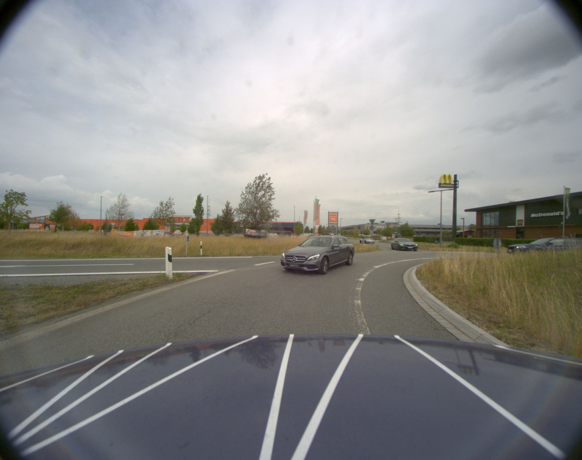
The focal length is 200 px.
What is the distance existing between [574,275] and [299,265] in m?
7.65

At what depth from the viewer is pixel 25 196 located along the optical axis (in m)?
24.7

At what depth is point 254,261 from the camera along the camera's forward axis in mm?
12138

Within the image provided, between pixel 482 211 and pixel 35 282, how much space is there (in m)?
76.8

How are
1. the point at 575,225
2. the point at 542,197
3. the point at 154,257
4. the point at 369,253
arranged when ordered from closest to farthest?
the point at 154,257 < the point at 369,253 < the point at 575,225 < the point at 542,197

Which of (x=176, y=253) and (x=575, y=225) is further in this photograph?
(x=575, y=225)

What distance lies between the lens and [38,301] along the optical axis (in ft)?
17.0

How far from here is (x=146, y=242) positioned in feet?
66.0

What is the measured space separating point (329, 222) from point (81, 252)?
41.5 metres

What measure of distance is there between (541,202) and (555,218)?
400 cm

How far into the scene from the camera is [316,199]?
4189 cm

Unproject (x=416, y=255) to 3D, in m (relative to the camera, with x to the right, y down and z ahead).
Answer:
(9.72, 1.86, 16.01)

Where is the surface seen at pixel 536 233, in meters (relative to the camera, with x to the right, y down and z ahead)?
(49.11, 0.19, 41.15)

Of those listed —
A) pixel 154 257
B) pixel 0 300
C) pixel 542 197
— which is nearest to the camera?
pixel 0 300

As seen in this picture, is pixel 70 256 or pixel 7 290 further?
pixel 70 256

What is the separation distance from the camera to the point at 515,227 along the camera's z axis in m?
45.6

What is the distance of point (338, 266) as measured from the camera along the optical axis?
390 inches

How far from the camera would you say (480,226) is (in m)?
55.3

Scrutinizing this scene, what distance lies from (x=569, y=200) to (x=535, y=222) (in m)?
9.62

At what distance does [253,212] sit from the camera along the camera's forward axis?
30516 mm

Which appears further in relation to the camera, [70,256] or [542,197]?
[542,197]

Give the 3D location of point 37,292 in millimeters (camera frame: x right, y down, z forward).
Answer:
(-7164, 1694, 5753)

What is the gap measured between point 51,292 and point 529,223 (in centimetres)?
6716
